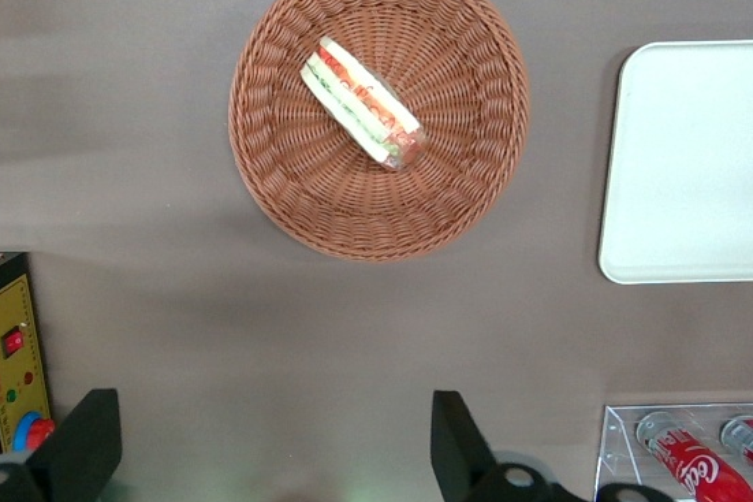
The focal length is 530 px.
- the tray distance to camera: 58.1 centimetres
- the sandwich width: 5.2 centimetres
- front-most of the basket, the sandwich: The sandwich
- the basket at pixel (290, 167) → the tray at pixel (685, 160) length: 43.5 centimetres
